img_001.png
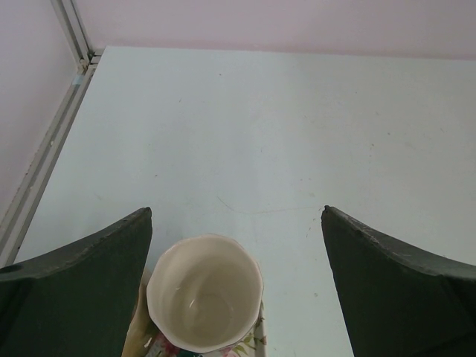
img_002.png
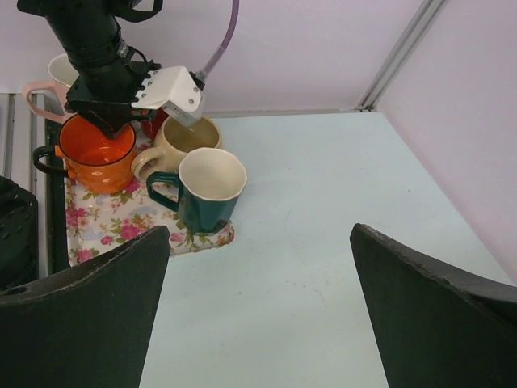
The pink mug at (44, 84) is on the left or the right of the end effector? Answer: left
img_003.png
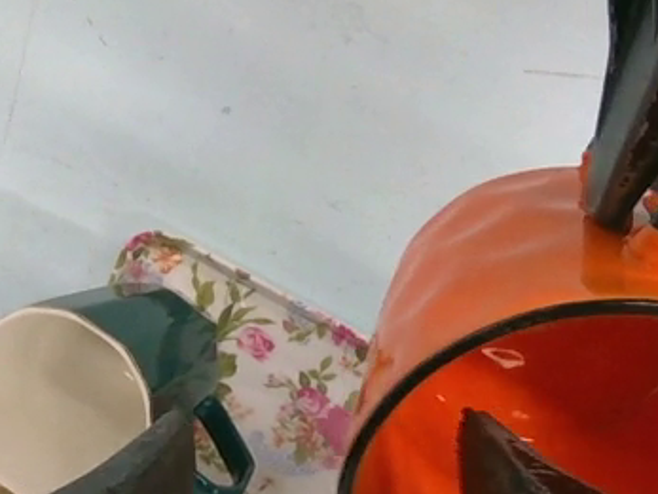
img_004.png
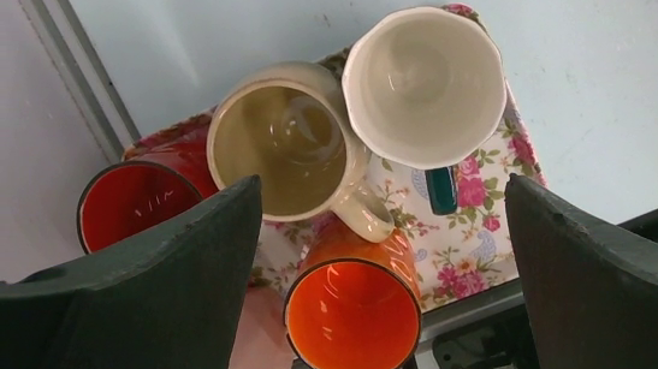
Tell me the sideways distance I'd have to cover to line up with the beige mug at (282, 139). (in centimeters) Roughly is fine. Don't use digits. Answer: left eight centimetres
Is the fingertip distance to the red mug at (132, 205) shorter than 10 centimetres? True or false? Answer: false
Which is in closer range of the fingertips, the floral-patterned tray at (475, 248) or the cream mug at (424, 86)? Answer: the cream mug
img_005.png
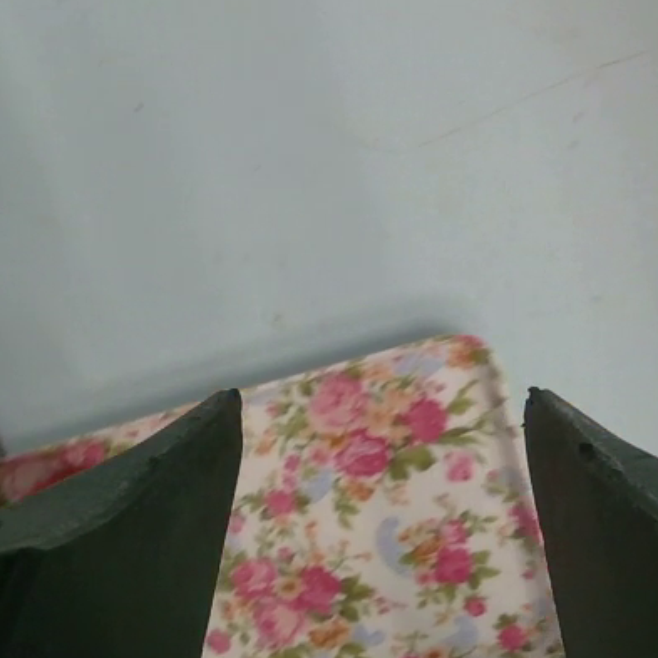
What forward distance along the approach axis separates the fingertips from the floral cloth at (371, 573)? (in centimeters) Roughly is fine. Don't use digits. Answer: five centimetres
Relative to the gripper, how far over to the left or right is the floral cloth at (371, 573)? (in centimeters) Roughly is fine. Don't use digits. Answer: left one centimetre
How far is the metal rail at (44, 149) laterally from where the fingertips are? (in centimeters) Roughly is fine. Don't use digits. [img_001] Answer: left thirty-one centimetres
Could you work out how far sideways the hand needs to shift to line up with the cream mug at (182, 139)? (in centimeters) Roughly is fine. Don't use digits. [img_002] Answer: left twelve centimetres
